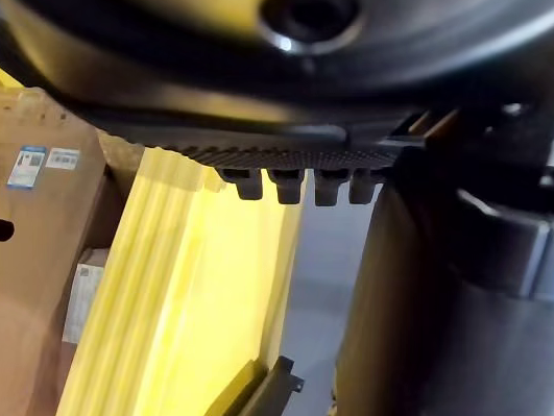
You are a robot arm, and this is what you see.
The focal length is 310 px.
### Which lies at the greater depth: the spot at 95,366 or the spot at 408,141? Reply in plain English.
The spot at 95,366, it's more distant.

### Which lies at the greater depth: the spot at 151,336 or the spot at 88,91? Reply in plain English.
The spot at 151,336, it's more distant.

### How far away from the viewer does the spot at 490,212 sit in inches? Reply in plain English.
Looks like 1.7 inches.

### Report the depth value at the spot at 288,54. Report lengths in inches. Reply in plain English.
Estimated at 1.7 inches.

### I'd like the distance from the camera to the spot at 390,297. Report lengths in inches. Reply in plain English.
Its depth is about 2.2 inches.

